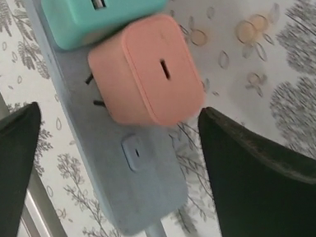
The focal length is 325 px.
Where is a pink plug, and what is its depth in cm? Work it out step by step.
Location: (146, 70)
Opposite edges: (125, 27), (167, 126)
Span in pixels = √((167 - 125)² + (126 - 27)²) = 108 px
Actual span ≈ 4.0 cm
Distance from the camera = focal length · actual span / span in pixels = 325 · 4.0 / 108 = 12.0 cm
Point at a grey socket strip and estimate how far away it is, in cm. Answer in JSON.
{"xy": [141, 174], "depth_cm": 15.4}
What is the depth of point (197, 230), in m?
0.192
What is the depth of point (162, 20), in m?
0.123
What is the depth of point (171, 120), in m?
0.123
